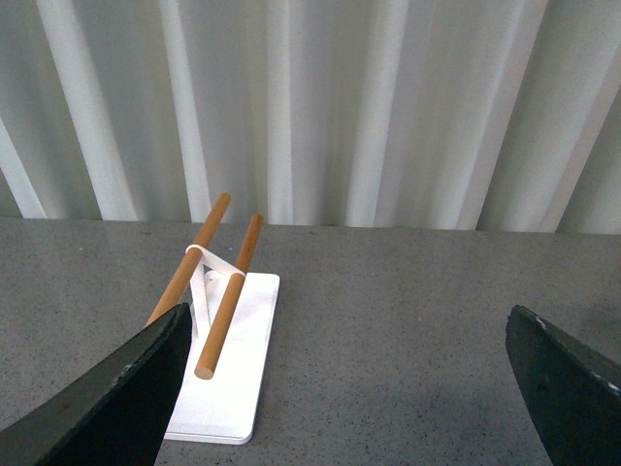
closer to camera: pixel 318,193 or pixel 517,356?
=> pixel 517,356
So how far away from us is pixel 179,343 in this picture (inches)? A rough figure will do. Number only.
=> 4
distance from camera to pixel 405,261 (inches)? A rough figure will do. Number only.
=> 24
Along the viewing direction, how far away is pixel 468,428 (inches)? A rough figure will do. Number only.
=> 15
Determine the distance from pixel 468,428 to pixel 198,137. Give it in inches. A rough figure will do. Number only.
=> 21
what is distance of pixel 353,188 to the camera
Give it in inches. A rough figure will do. Number only.
=> 27
Judging from the image, how far is pixel 517,356 from pixel 179,343 (inches)? A rough figure will do. Number only.
=> 3
Depth of pixel 198,137 from the viewer (inches)? A rough figure will do. Number only.
=> 24
